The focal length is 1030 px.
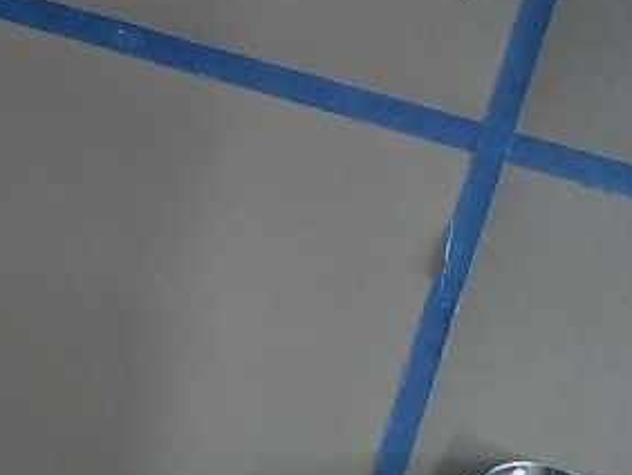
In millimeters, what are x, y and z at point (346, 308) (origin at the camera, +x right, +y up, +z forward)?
(9, -23, 337)

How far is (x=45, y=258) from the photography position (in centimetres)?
32.9

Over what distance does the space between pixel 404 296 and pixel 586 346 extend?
5.9 cm

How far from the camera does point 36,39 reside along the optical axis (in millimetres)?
322

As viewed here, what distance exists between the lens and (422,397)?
0.342m

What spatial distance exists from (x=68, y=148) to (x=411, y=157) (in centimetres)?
11.0

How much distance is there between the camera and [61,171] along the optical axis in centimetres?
32.7

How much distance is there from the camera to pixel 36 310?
0.331 metres

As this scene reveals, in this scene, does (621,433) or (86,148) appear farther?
(621,433)

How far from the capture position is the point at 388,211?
33.5 centimetres

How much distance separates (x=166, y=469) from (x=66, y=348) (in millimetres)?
52

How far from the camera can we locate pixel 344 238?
33.5 centimetres

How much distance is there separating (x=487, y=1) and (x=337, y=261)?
0.308 feet

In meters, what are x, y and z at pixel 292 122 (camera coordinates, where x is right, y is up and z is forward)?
(-0.008, 0.037, 0.330)

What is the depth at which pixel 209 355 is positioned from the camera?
1.103ft

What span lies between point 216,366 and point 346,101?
0.095 meters

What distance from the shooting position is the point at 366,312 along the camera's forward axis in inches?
13.31

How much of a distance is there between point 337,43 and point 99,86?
0.077m

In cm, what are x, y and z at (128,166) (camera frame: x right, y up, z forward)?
(-6.0, 2.3, 32.8)
